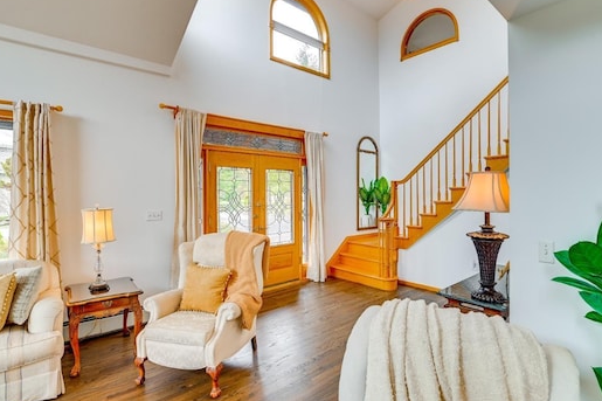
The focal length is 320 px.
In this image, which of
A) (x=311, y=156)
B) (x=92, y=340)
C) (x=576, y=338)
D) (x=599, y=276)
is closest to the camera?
(x=599, y=276)

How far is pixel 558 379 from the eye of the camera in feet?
3.07

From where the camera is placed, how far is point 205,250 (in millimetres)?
2971

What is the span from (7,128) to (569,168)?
4246 millimetres

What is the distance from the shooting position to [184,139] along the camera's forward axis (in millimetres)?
3800

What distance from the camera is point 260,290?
9.19ft

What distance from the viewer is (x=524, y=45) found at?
1.67 m

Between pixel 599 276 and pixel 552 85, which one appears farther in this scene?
pixel 552 85

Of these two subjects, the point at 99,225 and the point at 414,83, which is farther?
the point at 414,83

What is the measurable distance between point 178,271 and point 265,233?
143 centimetres

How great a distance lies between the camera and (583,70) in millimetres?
1481

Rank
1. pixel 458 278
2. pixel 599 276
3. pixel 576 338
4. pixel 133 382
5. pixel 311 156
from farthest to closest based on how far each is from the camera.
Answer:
pixel 311 156, pixel 458 278, pixel 133 382, pixel 576 338, pixel 599 276

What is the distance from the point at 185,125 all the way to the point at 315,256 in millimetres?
2720

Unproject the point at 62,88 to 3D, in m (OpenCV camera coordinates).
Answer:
(-2.23, -1.06, 3.19)

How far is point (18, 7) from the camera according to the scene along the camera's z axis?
9.33ft

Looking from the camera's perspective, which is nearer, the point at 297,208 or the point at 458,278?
the point at 458,278

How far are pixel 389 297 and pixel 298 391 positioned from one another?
2348 millimetres

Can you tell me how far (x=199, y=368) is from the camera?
242 centimetres

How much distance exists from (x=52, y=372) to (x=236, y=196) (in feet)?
8.49

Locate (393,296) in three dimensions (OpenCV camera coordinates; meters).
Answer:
(1.30, 1.33, 4.40)

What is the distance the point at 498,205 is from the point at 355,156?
3.88 meters

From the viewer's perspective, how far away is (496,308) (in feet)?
6.54

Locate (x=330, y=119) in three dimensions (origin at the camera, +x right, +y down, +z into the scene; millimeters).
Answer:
(521, -1378, 5413)
